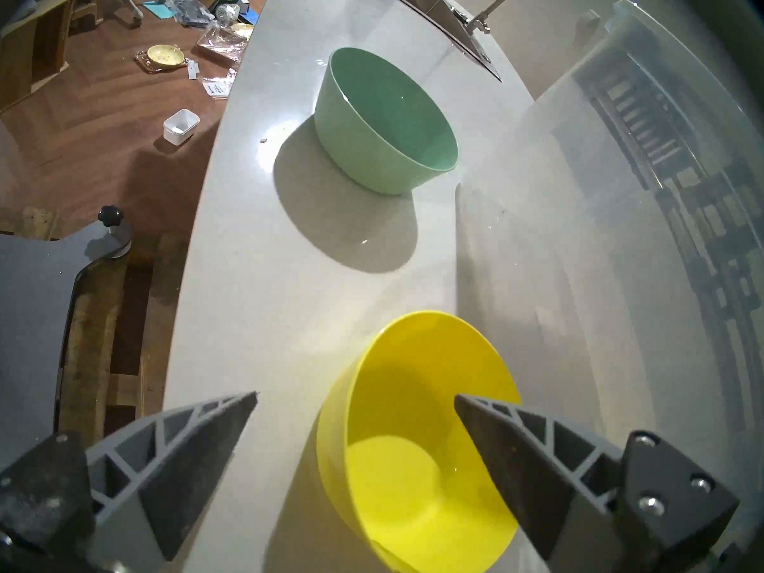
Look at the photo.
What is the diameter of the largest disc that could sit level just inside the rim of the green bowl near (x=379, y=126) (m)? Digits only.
0.11
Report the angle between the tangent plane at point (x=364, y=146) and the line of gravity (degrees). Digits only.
15
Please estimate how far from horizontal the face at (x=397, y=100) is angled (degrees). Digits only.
66
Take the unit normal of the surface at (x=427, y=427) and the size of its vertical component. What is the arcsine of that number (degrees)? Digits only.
85
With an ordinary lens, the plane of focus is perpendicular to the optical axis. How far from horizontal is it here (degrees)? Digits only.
46
